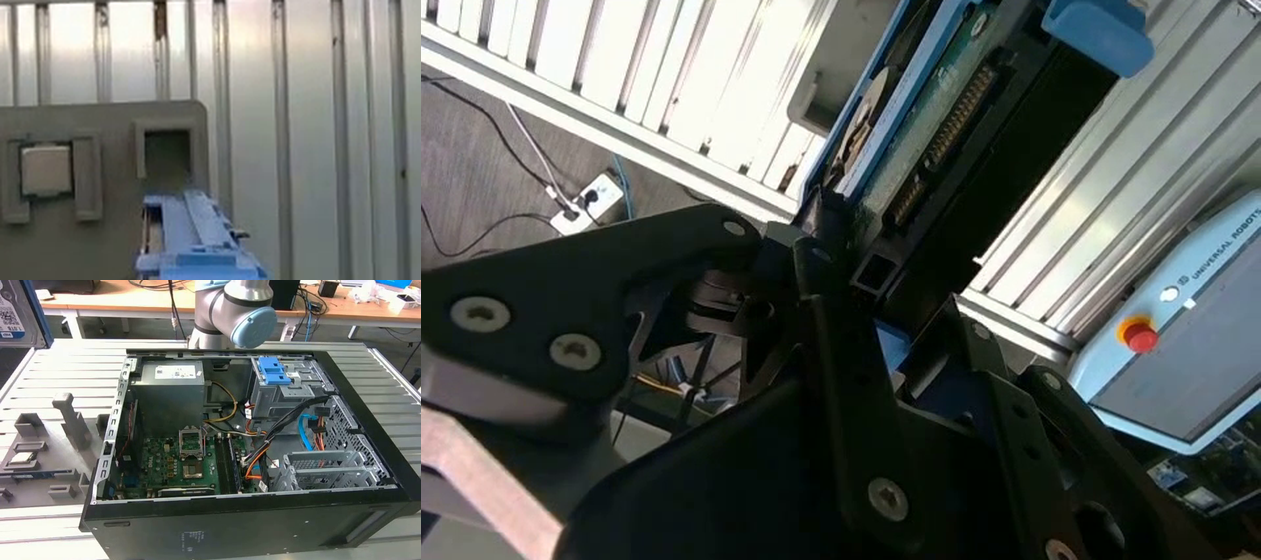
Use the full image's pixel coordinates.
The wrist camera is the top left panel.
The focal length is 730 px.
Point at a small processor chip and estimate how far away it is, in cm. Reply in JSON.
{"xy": [48, 171], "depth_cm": 47.2}
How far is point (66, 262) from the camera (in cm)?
47.9
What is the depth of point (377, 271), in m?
0.491
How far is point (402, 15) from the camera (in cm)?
49.7
